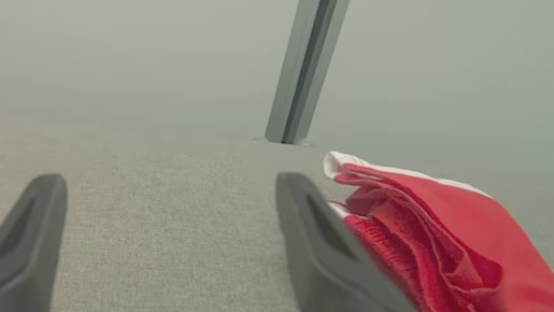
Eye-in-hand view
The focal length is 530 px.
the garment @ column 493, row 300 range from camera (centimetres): 23.7
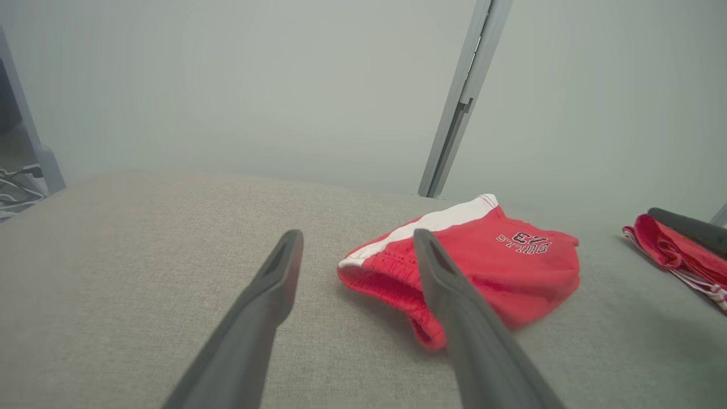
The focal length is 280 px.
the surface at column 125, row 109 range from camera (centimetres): 60.1
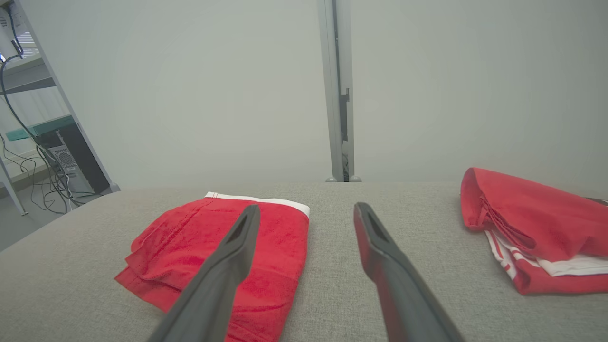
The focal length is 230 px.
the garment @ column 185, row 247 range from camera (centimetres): 22.6
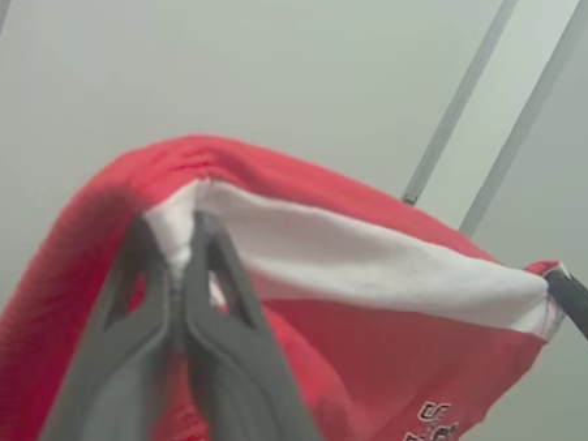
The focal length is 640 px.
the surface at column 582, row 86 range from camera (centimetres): 102.4
